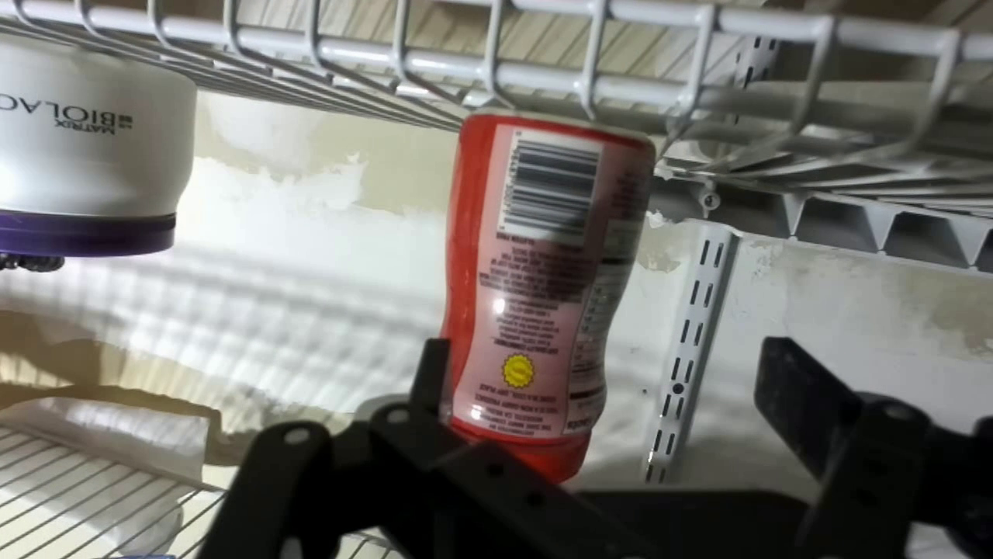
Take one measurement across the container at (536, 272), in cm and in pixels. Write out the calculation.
Actual size ≈ 6.0 cm
Opposite edges: (446, 283), (615, 310)
Size in the image = sqrt((615 - 446)^2 + (310 - 283)^2) = 171 px
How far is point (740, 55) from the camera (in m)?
0.418
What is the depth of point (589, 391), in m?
0.201
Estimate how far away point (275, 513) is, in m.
0.088
